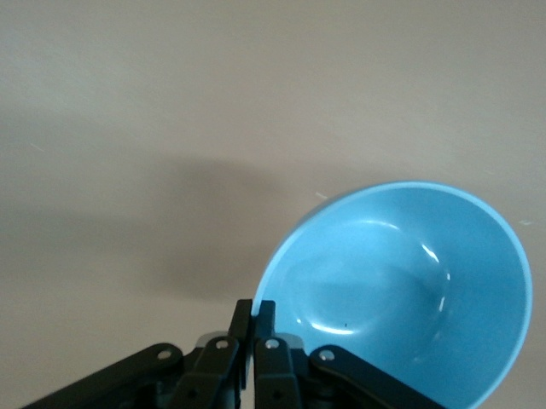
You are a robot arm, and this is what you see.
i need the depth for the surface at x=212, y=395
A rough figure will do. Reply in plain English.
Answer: 86 mm or so.
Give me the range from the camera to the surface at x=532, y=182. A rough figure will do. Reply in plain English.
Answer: The surface at x=532, y=182 sits about 350 mm away.
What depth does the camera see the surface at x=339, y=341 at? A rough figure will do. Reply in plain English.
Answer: 193 mm from the camera.
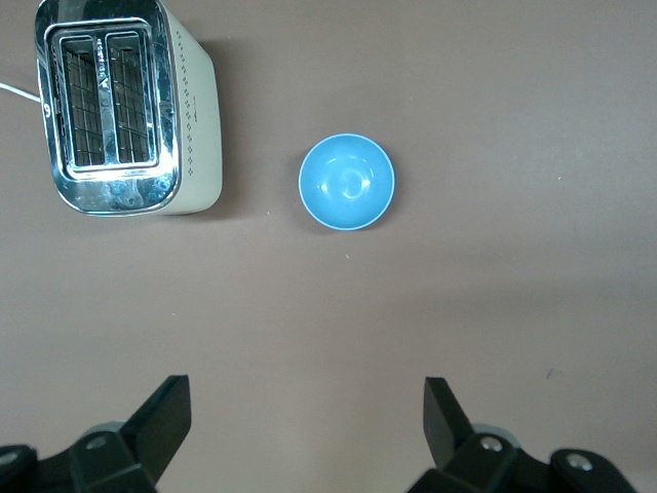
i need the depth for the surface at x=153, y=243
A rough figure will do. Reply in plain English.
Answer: 630 mm or so.
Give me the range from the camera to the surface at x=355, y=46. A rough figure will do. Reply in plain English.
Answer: The surface at x=355, y=46 sits about 590 mm away.
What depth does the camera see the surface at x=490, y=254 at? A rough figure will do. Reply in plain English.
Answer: 613 mm from the camera.
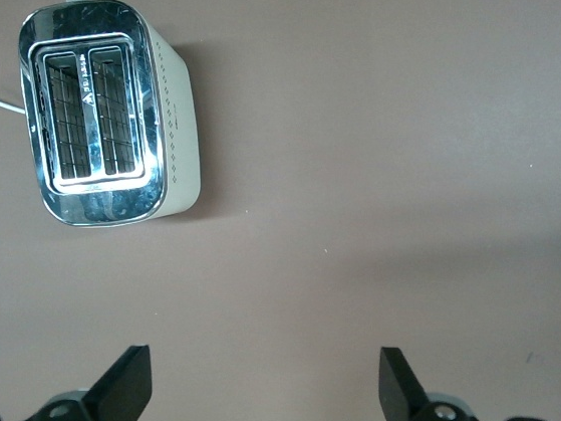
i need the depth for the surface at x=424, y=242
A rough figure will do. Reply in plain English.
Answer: 604 mm or so.
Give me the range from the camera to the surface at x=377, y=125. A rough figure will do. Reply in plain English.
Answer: The surface at x=377, y=125 sits about 597 mm away.
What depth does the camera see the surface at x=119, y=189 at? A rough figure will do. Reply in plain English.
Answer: 454 mm from the camera.
